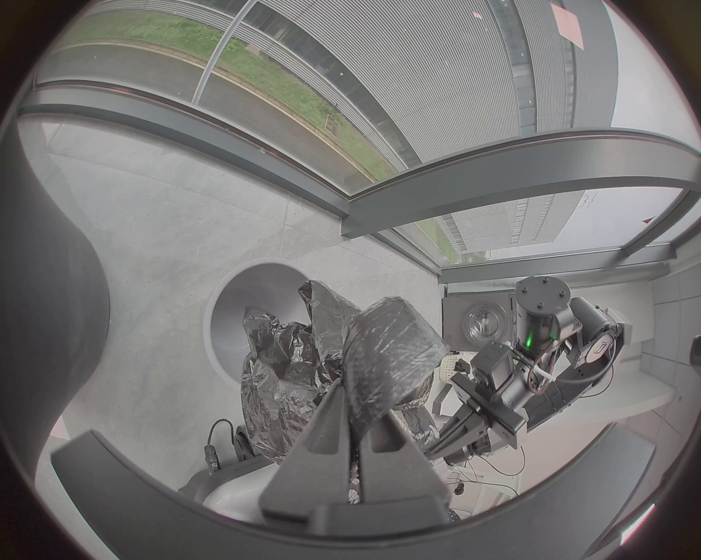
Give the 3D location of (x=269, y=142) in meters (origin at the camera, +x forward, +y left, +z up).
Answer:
(0.458, 0.247, 0.422)

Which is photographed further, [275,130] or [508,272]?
[508,272]

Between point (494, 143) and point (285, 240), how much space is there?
28.09 inches

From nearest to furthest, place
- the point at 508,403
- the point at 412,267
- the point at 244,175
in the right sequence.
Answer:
the point at 508,403 → the point at 244,175 → the point at 412,267

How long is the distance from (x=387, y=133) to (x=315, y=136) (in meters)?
0.205

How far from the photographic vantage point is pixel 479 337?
1618 mm

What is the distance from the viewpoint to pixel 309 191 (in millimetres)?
579

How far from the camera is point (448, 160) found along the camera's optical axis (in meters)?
0.505

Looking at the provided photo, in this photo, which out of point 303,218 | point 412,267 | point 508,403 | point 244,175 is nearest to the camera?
point 508,403

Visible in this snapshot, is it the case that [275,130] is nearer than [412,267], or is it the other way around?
[275,130]

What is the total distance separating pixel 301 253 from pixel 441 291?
1.716 metres

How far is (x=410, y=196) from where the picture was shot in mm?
579

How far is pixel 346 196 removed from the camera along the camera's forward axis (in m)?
0.715

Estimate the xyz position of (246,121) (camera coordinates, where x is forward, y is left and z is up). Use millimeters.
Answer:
(374, 285, 440)

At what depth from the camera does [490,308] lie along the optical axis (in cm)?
157.6

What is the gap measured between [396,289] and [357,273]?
1.203ft

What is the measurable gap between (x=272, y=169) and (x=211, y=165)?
0.562ft

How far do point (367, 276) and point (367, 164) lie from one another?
479mm

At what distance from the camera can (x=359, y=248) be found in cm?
83.4

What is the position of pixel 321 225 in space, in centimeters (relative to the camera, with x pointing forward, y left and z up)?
(66.8, 11.1, 21.0)

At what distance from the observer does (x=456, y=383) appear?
0.194m

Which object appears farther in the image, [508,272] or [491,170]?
[508,272]

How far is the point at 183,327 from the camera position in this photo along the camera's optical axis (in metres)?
0.331
